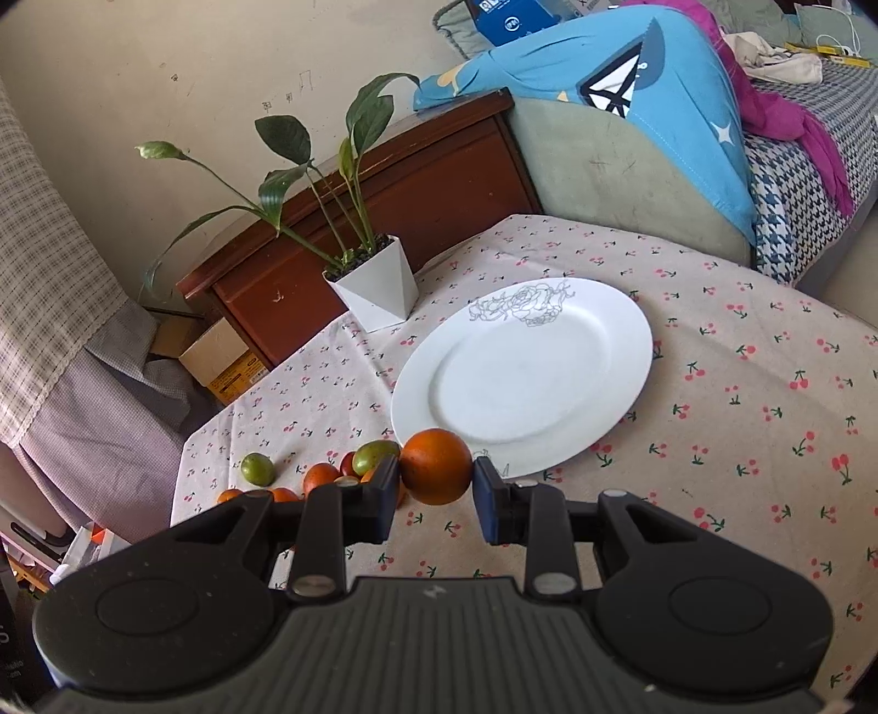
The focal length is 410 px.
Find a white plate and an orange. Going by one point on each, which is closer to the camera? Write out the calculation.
White plate: at (535, 370), depth: about 29.4 cm
Orange: at (434, 459), depth: about 13.5 cm
Compare the depths: 13.5 < 29.4
Closer to the camera: orange
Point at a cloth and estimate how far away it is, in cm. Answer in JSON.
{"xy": [748, 432], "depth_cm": 17.8}
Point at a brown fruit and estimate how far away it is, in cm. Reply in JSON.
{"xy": [330, 472], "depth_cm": 28.9}
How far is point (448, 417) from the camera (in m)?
0.30
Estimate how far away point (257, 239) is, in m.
0.43
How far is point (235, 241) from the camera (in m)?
0.42
